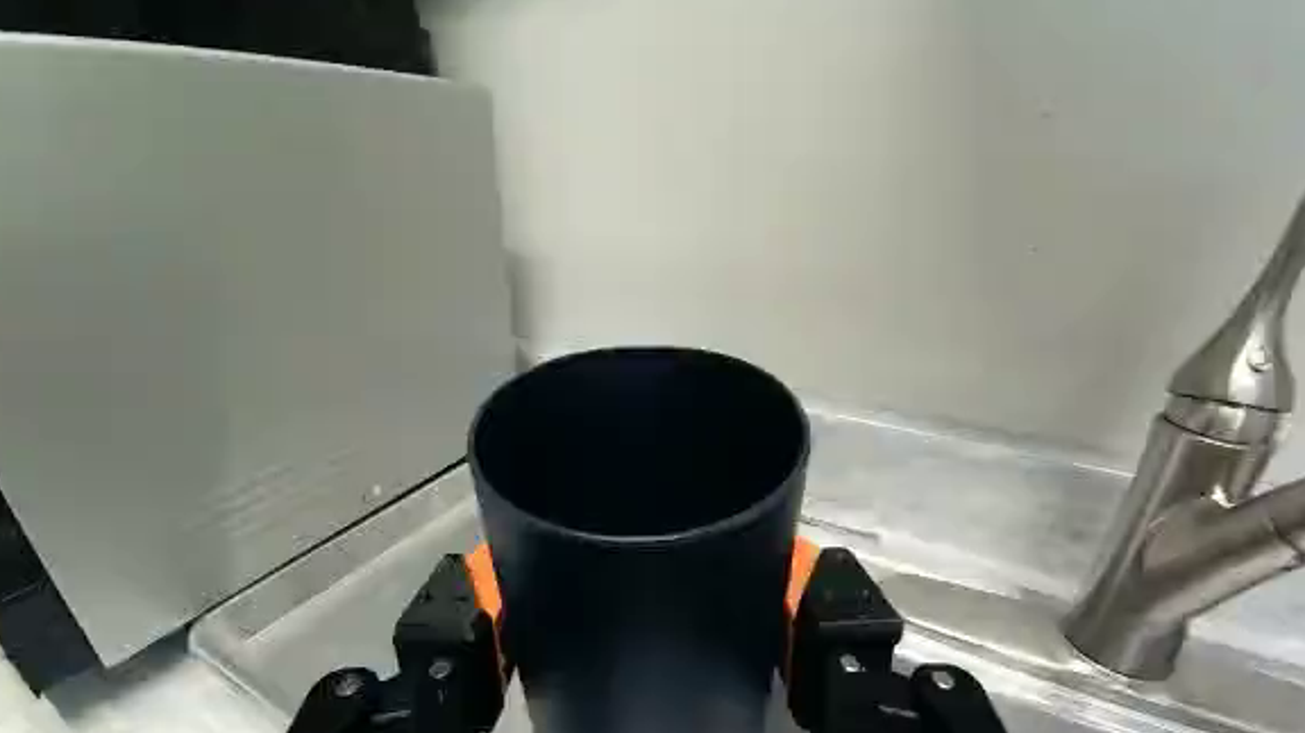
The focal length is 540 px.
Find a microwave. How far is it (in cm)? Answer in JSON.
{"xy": [191, 318], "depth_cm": 28.3}
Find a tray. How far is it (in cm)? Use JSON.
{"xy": [327, 552], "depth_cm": 38.5}
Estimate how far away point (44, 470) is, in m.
0.243
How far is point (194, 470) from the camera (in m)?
0.301
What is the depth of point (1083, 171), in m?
0.326
